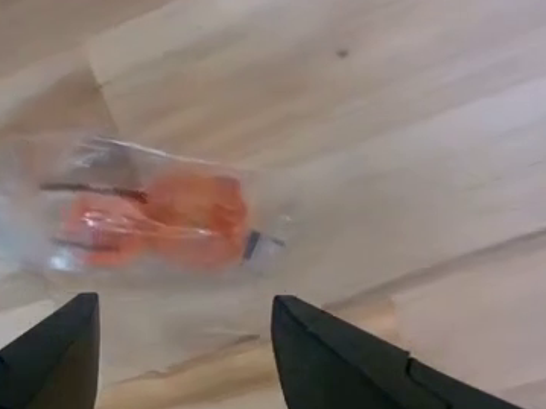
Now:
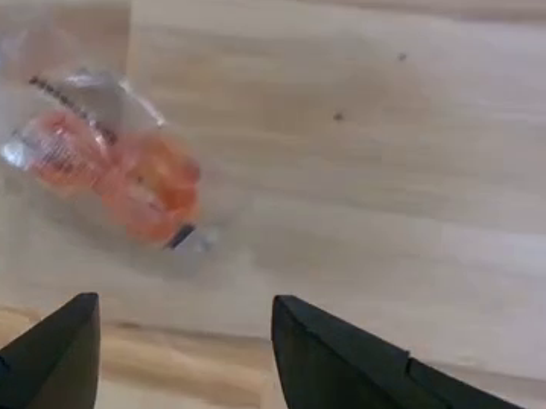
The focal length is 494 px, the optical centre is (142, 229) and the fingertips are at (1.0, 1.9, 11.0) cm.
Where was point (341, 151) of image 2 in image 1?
[361, 83]
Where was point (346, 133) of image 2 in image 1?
[356, 63]
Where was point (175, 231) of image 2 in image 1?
[245, 244]
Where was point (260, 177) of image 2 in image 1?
[296, 153]
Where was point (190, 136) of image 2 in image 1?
[209, 153]
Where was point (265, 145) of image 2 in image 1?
[284, 121]
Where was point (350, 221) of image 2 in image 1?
[405, 143]
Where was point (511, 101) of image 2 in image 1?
out of view
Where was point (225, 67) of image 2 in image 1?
[206, 72]
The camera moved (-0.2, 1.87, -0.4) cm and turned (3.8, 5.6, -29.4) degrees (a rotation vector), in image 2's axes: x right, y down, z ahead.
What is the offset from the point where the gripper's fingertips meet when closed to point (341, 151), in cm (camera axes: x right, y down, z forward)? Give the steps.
Match in image 1: (361, 83)
Lens distortion: small
With the camera's turn undone = (361, 83) rotated by (-3.8, -5.6, 29.4) degrees = (338, 229)
Shift in y = 229 - 151 = 78 px
Pixels from centre = 229 - 229 = 0 px
Depth = (focal length * move down - pixels from centre * move ahead) / shift = (494 * 1.87 - 0 * (-0.4)) / 78 = (923.78 - 0) / 78 = 923.78 / 78 = 11.8 cm
Right of the camera = (x - centre x) * depth / focal length = (341 - 142) * 11.8 / 494 = 4.8 cm
Down from the camera = (y - centre y) * depth / focal length = (151 - 229) * 11.8 / 494 = -1.9 cm
From the fingertips = (right, down, depth) - fingertips = (4.8, -1.9, 11.8) - (1.0, 1.9, 11.0) = (3.8, -3.8, 0.8) cm
Between the fingers? no
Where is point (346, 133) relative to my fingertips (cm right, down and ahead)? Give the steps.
Match in image 1: (356, 63)
Lens distortion: small
With the camera's turn undone = (356, 63) rotated by (-3.8, -5.6, 29.4) degrees = (343, 210)
Shift in y = 210 - 133 = 77 px
Pixels from centre = 210 - 229 = -19 px
Depth = (focal length * move down - pixels from centre * move ahead) / shift = (494 * 1.87 - (-19) * (-0.4)) / 77 = (923.78 - 7.6) / 77 = 916.18 / 77 = 11.9 cm
Right of the camera = (x - centre x) * depth / focal length = (346 - 142) * 11.9 / 494 = 4.9 cm
Down from the camera = (y - centre y) * depth / focal length = (133 - 229) * 11.9 / 494 = -2.3 cm
From the fingertips = (right, down, depth) - fingertips = (4.9, -2.3, 11.9) - (1.0, 1.9, 11.0) = (3.9, -4.2, 0.9) cm
Between the fingers? no
